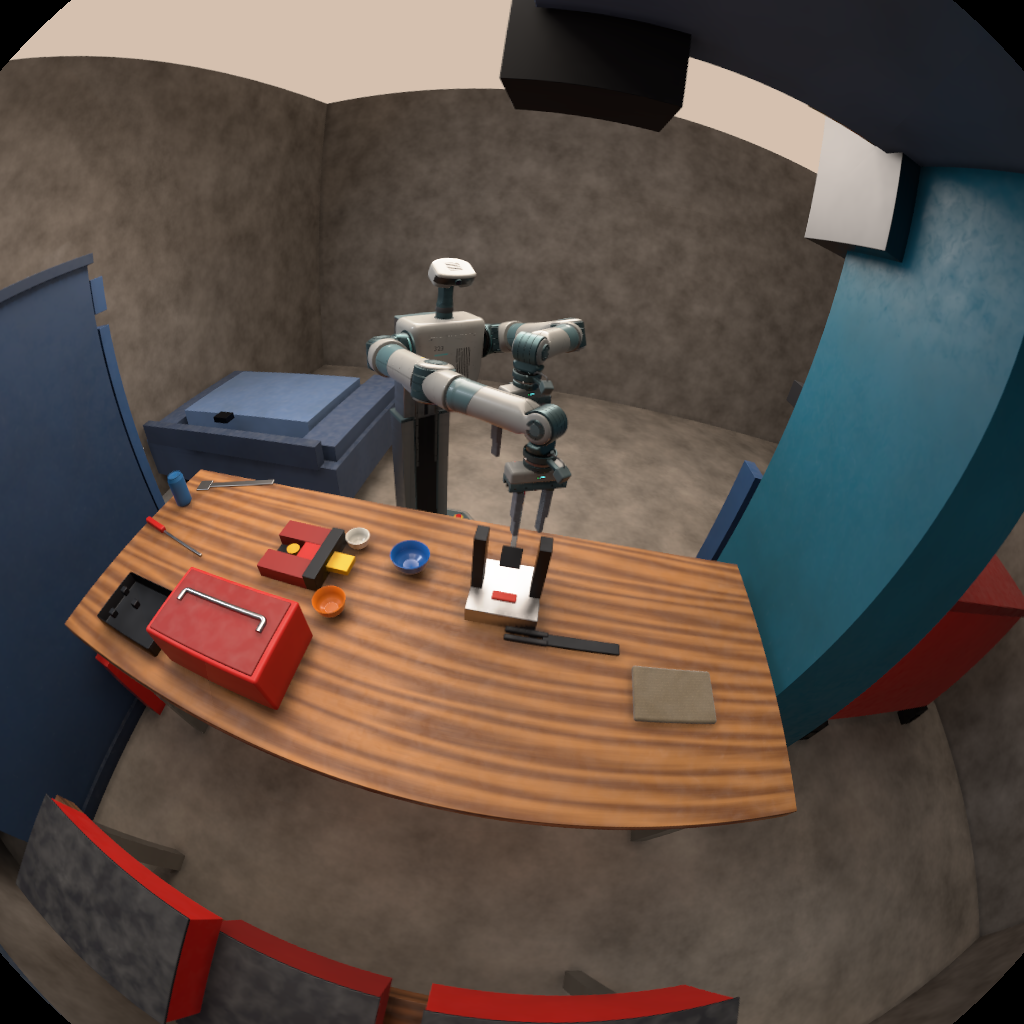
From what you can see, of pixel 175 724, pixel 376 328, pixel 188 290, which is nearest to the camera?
pixel 175 724

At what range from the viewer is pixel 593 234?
3303 mm

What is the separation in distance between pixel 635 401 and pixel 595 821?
435.7 cm

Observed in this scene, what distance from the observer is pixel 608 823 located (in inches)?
24.76

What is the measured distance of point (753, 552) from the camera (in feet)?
4.196

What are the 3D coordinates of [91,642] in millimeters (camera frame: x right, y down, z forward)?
(-1208, 375, 675)

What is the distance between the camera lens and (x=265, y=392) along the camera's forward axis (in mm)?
2428

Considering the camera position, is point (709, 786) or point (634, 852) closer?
point (709, 786)

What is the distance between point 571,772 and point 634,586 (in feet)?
1.922

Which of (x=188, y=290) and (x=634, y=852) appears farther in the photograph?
(x=188, y=290)

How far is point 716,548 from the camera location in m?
1.851

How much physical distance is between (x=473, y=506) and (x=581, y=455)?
46.21 inches

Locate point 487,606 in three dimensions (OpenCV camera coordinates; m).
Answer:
(-0.060, 0.231, 0.977)

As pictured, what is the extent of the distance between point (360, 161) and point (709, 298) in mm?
3965

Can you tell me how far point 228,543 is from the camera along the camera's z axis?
1067 millimetres

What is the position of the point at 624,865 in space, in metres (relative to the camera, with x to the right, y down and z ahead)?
(0.434, 1.365, 1.112)

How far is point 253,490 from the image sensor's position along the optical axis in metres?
1.275

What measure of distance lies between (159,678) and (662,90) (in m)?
1.710

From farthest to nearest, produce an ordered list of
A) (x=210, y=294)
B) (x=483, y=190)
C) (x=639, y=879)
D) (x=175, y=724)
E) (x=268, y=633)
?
(x=483, y=190)
(x=210, y=294)
(x=175, y=724)
(x=639, y=879)
(x=268, y=633)

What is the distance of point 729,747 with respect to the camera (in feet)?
2.493

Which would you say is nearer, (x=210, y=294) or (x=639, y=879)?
(x=639, y=879)

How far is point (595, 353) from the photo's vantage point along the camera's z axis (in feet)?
13.441

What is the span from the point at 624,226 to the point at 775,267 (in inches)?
66.13
